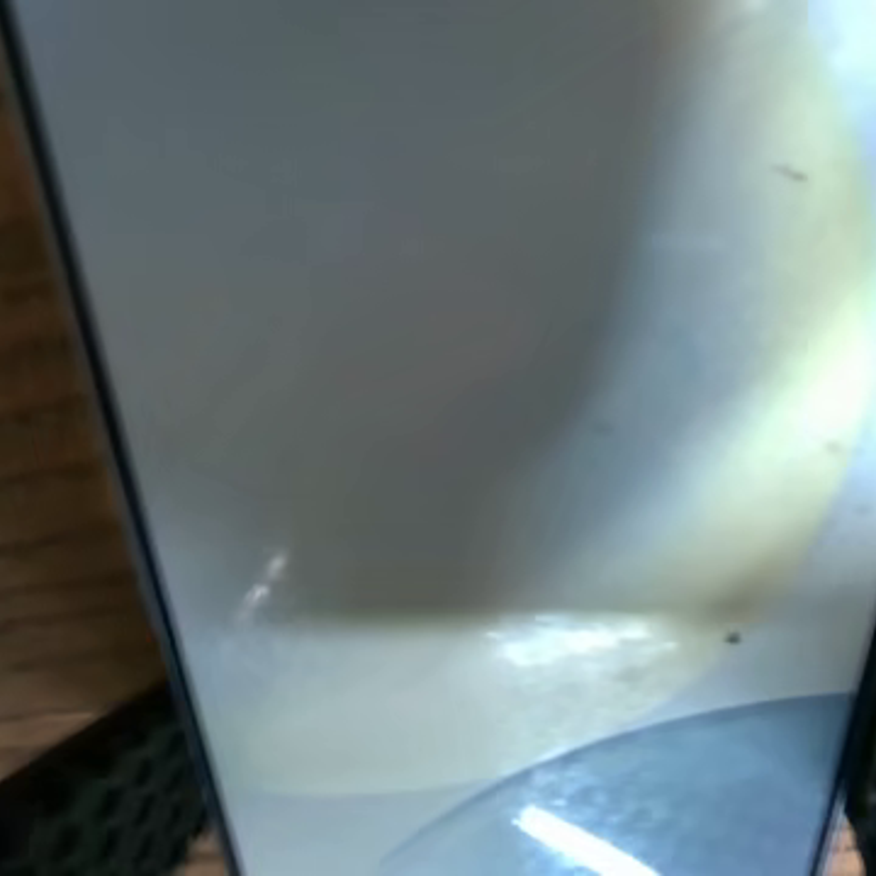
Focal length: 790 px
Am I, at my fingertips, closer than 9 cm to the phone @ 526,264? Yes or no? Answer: yes
